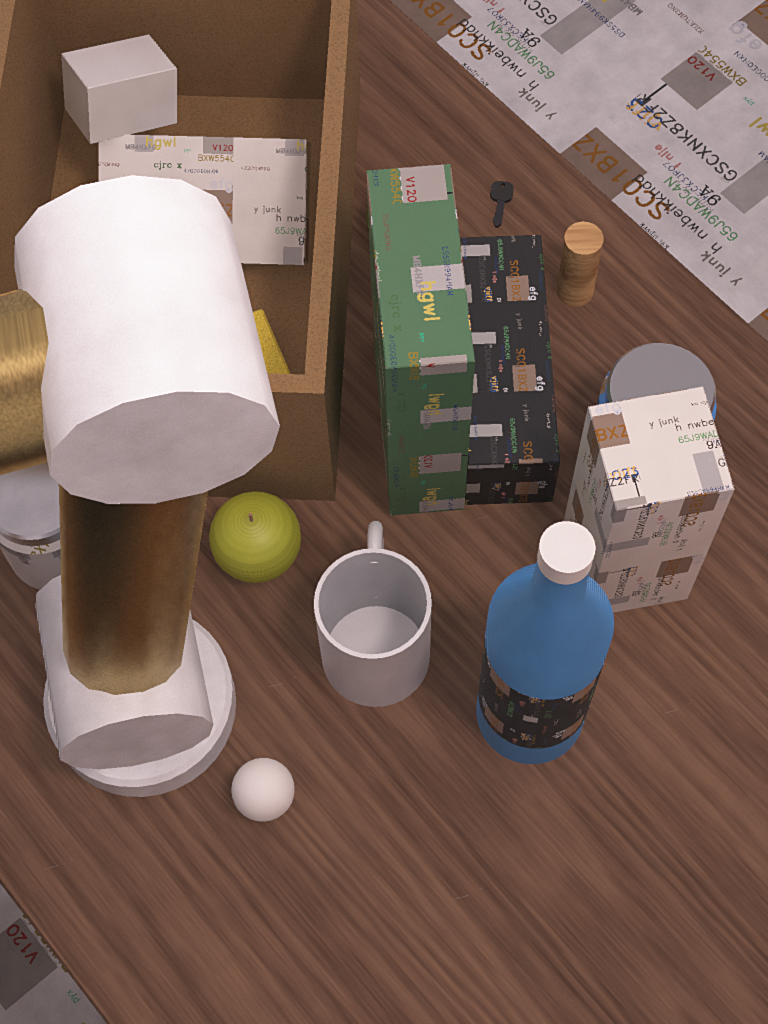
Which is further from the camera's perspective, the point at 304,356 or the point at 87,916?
the point at 304,356

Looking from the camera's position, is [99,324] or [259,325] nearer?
[99,324]

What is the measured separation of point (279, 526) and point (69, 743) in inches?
8.85

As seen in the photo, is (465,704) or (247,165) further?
(247,165)

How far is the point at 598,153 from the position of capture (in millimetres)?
2401

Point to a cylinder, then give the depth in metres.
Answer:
(579, 263), 1.232 metres

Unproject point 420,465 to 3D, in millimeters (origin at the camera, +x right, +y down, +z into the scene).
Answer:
(25, -32, 1142)

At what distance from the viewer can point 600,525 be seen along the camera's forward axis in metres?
1.067

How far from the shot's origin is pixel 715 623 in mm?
1179

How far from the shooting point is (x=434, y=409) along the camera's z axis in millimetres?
1067

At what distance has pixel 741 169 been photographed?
93.93 inches

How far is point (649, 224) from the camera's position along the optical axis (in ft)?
7.709

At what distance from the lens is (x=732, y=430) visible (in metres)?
1.242

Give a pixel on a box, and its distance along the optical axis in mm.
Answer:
(119, 88), 1227 mm

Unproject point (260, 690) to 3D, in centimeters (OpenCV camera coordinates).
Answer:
(-8.8, 12.7, 116.4)

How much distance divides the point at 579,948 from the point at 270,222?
0.585 metres

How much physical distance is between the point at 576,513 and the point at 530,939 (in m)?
0.291

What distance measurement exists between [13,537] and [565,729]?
1.287 feet

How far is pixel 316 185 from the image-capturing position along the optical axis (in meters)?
1.335
